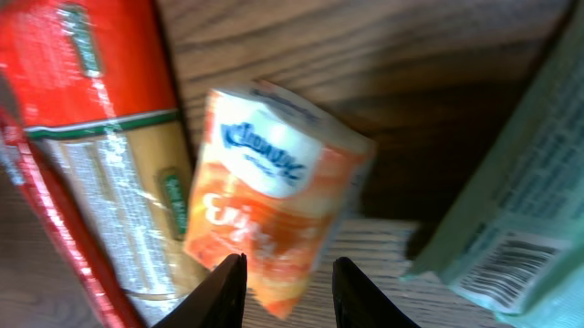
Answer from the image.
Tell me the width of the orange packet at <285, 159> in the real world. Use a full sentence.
The width across the orange packet at <285, 159> works out to 2.1 inches.
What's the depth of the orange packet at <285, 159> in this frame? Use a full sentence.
The orange packet at <285, 159> sits 3.5 inches from the camera.
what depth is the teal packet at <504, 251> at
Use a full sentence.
The estimated depth of the teal packet at <504, 251> from the camera is 2.9 inches.
